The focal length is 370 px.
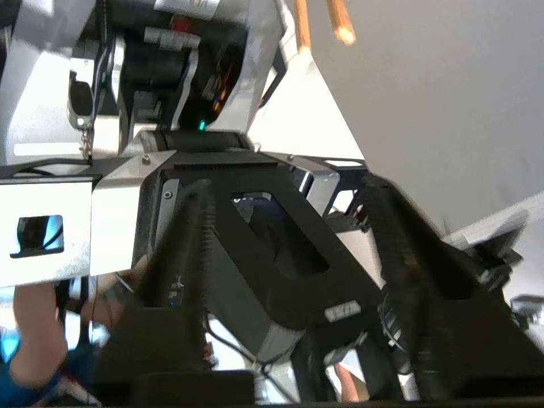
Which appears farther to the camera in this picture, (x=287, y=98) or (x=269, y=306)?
(x=287, y=98)

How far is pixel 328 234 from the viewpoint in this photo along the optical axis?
437 millimetres

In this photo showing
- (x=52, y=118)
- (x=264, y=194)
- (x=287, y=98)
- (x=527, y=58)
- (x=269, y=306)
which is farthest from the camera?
(x=287, y=98)

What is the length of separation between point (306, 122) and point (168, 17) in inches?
31.32

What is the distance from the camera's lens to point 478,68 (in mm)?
192

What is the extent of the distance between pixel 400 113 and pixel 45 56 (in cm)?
58.0

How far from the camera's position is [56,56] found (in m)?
0.567

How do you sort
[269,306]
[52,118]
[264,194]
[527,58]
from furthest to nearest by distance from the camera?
[52,118] > [264,194] > [269,306] > [527,58]

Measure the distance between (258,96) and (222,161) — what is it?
0.385 metres

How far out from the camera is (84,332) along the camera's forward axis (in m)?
1.303

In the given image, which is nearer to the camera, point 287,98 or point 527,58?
point 527,58

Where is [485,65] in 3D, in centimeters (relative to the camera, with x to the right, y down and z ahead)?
(10.6, -6.9, 19.0)

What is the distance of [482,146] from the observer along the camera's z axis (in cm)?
18.9

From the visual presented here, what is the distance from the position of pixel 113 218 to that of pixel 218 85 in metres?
0.450

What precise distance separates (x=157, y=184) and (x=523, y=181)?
364mm

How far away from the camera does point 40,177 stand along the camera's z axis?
0.355 m

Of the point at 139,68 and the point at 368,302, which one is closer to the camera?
the point at 368,302

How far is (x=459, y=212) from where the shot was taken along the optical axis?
19.3 centimetres

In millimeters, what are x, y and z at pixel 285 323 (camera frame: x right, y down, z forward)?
(10, 104, 320)

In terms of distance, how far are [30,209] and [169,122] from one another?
0.461m

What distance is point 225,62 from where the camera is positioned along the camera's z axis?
2.360 ft

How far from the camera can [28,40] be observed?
0.541 meters

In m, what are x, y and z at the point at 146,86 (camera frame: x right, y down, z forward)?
(-0.255, -0.236, 0.730)
